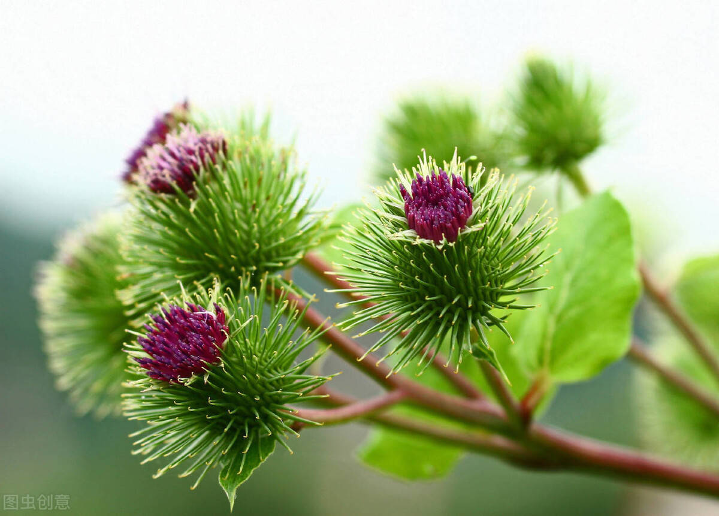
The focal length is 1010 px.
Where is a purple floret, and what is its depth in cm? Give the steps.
Pixel: (183, 342)
Edges: (142, 367), (224, 317)
Apparent size = √((224 − 142)² + (367 − 317)²) = 96 px
Physical size ≈ 1.6 cm
Depth = focal length × physical size ÷ apparent size = 1010 × 1.6 ÷ 96 = 16.8 cm
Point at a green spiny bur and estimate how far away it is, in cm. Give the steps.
Pixel: (227, 389)
Edges: (158, 476), (294, 305)
Apparent size = √((294 − 158)² + (476 − 305)²) = 218 px
Physical size ≈ 3.6 cm
Depth = focal length × physical size ÷ apparent size = 1010 × 3.6 ÷ 218 = 16.7 cm
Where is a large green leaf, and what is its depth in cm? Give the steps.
Pixel: (583, 296)
Edges: (558, 381), (612, 197)
Apparent size = √((612 − 558)² + (381 − 197)²) = 192 px
Physical size ≈ 3.7 cm
Depth = focal length × physical size ÷ apparent size = 1010 × 3.7 ÷ 192 = 19.5 cm
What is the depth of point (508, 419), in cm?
19.7
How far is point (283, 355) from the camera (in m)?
0.17
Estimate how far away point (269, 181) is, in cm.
19.3
